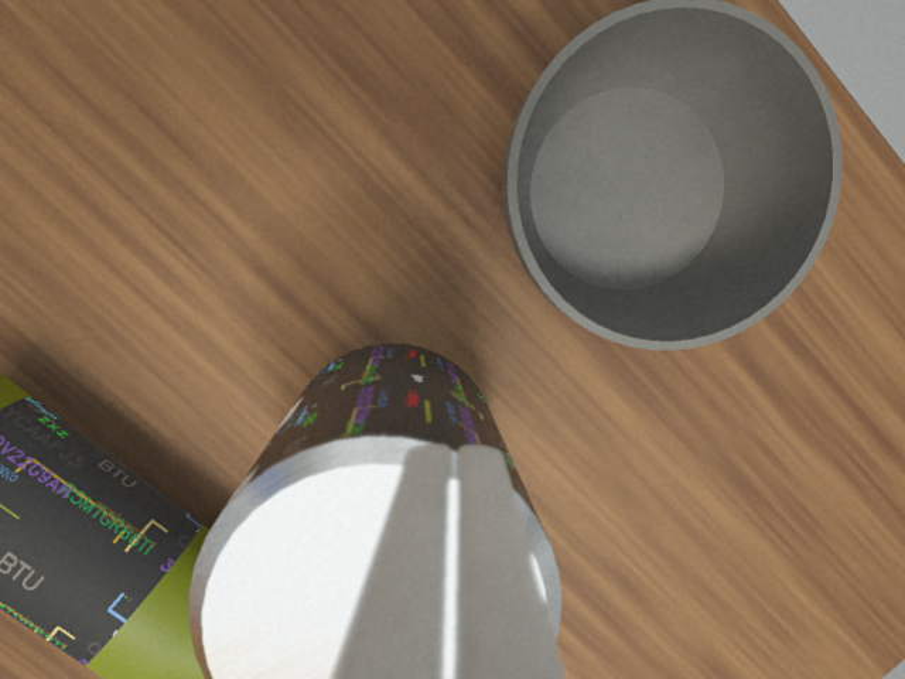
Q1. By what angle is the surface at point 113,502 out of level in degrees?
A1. 69

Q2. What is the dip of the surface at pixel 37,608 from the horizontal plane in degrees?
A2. 13

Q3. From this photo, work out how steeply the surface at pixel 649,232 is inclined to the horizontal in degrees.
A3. 0

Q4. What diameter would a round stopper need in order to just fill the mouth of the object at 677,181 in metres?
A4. 0.092

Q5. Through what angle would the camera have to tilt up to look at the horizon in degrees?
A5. 80

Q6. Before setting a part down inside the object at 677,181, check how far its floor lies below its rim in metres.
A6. 0.040

